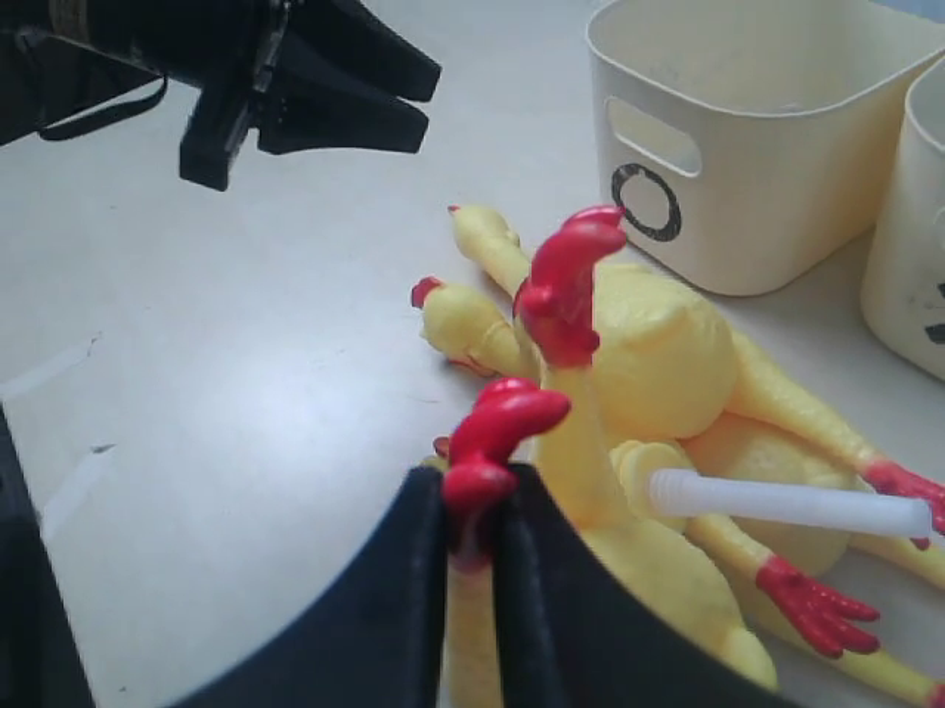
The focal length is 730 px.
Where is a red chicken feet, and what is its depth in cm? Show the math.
Location: (821, 612)
Opposite edges: (803, 637), (831, 587)
Size in the image = sqrt((831 - 803)**2 + (637 - 587)**2) = 57 px
True size ~ 2.2 cm
Depth = focal length * true size / size in the image = 730 * 2.2 / 57 = 28.2 cm
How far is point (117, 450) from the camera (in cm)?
47.0
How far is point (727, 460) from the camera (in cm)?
32.8
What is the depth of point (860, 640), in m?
0.250
